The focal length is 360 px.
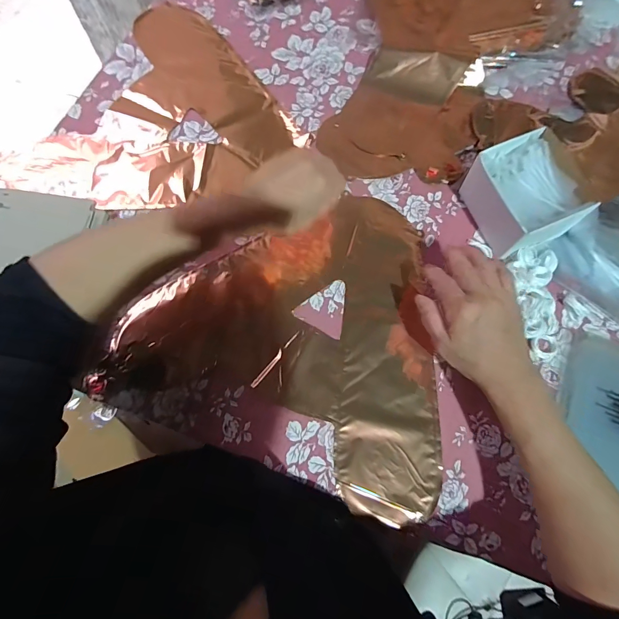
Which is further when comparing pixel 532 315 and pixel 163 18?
pixel 163 18

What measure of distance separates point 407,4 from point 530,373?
607 millimetres

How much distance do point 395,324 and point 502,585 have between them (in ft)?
1.851

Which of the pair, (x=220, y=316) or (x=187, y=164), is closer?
(x=220, y=316)

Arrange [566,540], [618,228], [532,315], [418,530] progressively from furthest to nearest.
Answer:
[618,228] → [532,315] → [418,530] → [566,540]

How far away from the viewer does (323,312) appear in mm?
438

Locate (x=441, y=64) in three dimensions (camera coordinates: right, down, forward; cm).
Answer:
(19.4, -35.9, 52.2)

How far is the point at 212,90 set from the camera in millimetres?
531

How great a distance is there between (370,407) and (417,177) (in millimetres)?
326

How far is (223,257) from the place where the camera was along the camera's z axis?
1.486ft

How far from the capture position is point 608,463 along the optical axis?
398mm

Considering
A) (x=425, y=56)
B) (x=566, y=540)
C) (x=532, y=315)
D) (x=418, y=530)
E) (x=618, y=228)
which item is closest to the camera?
(x=566, y=540)

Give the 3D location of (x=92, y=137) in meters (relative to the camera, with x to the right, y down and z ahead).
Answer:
(-0.303, -0.239, 0.496)

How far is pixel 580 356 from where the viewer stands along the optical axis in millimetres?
428

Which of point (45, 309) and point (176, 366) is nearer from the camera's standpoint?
point (45, 309)

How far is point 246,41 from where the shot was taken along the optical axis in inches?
22.38

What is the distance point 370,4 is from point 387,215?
0.392 metres

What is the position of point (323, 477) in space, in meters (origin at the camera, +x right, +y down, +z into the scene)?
(0.015, 0.180, 0.380)

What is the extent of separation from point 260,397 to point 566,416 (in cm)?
35.2

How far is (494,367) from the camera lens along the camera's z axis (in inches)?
12.94

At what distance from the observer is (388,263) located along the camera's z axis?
463 millimetres

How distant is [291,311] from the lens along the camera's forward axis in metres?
0.437

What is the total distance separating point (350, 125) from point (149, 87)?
0.306m
